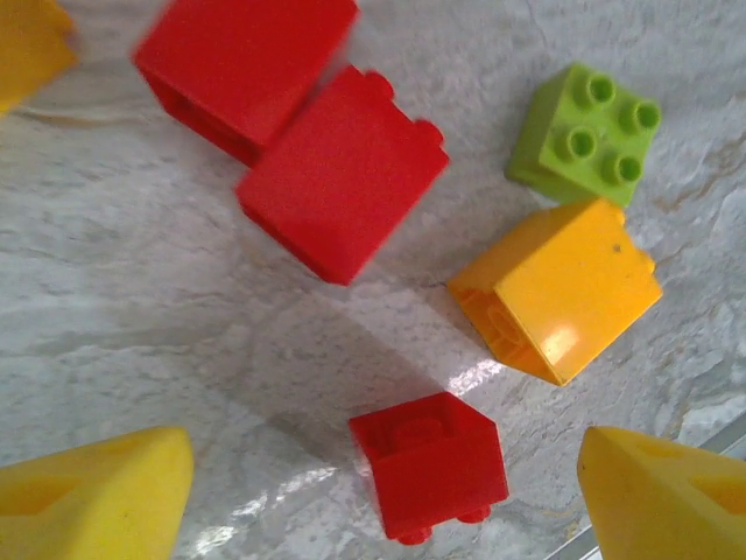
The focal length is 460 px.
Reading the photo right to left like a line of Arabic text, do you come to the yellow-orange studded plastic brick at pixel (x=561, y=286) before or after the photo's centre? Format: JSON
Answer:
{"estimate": "before"}
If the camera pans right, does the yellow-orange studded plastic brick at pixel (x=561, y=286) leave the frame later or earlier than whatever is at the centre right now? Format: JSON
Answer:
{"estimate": "later"}
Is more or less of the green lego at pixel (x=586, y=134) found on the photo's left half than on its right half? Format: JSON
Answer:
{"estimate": "less"}
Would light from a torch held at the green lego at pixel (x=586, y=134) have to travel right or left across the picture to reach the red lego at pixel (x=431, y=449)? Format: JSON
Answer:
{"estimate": "left"}
